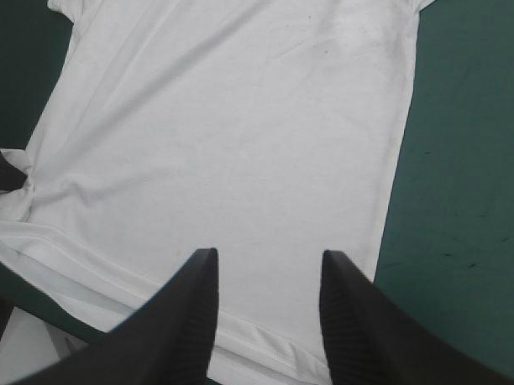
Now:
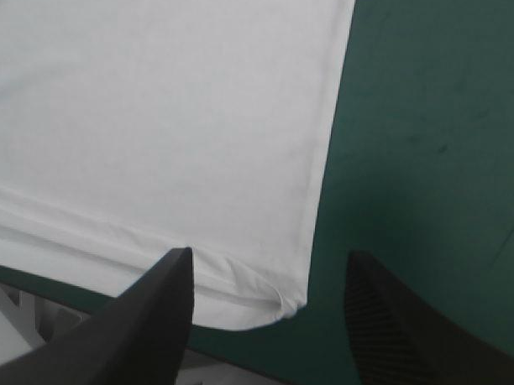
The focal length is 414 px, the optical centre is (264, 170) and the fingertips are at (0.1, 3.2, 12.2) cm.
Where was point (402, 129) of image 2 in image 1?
[439, 245]
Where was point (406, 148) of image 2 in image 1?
[442, 261]
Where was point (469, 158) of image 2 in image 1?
[493, 276]
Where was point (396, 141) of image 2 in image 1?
[434, 254]
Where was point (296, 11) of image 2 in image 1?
[356, 144]
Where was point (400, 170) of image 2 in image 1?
[437, 279]
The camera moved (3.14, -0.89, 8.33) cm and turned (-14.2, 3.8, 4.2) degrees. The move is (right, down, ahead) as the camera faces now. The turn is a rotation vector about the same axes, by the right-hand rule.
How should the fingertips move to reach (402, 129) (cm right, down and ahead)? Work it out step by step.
Same point in image 1: (439, 245)
Lens distortion: small
Corrected for the turn = (439, 245) rotated by (14.2, -3.8, -4.2) degrees = (407, 129)
Shift in x = 407 - 402 = 5 px, too small to triangulate
Depth by eye ~ 26.8 cm
Right of the camera = (x - centre x) * depth / focal length = (402 - 264) * 26.8 / 414 = 8.9 cm
Down from the camera = (y - centre y) * depth / focal length = (129 - 170) * 26.8 / 414 = -2.7 cm
Offset = (right, down, depth) - fingertips = (8.9, -2.7, 26.8) - (0.1, 3.2, 12.2) = (8.8, -5.9, 14.6) cm
If I closed now, would that point be between the fingertips? no
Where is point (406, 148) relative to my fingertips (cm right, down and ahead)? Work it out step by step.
Same point in image 1: (442, 261)
Lens distortion: small
Corrected for the turn = (442, 261) rotated by (14.2, -3.8, -4.2) degrees = (409, 144)
Shift in y = 144 - 148 = -4 px, too small to triangulate
Depth by eye ~ 26.6 cm
Right of the camera = (x - centre x) * depth / focal length = (406 - 264) * 26.6 / 414 = 9.1 cm
Down from the camera = (y - centre y) * depth / focal length = (148 - 170) * 26.6 / 414 = -1.4 cm
Offset = (right, down, depth) - fingertips = (9.1, -1.4, 26.6) - (0.1, 3.2, 12.2) = (9.0, -4.6, 14.4) cm
If I closed now, would that point be between the fingertips? no
